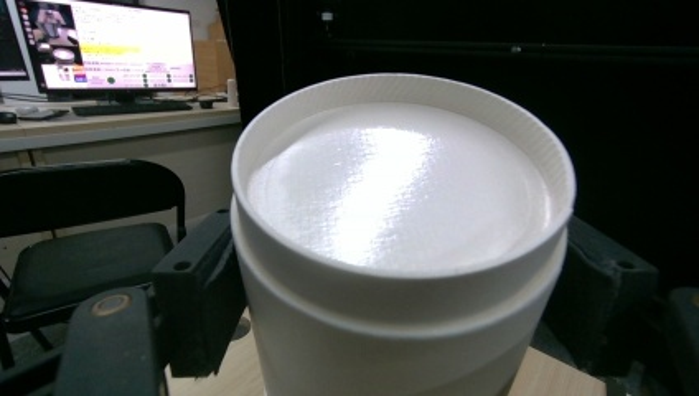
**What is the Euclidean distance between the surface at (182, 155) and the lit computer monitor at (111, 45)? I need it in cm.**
54 centimetres

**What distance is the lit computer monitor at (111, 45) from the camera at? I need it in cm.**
151 centimetres

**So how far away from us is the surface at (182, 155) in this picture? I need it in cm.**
160 centimetres

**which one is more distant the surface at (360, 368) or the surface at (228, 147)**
the surface at (228, 147)

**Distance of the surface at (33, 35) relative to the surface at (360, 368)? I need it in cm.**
187 centimetres

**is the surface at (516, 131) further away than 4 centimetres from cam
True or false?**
true

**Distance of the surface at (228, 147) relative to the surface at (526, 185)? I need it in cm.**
183 centimetres

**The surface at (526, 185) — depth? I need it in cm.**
8 centimetres

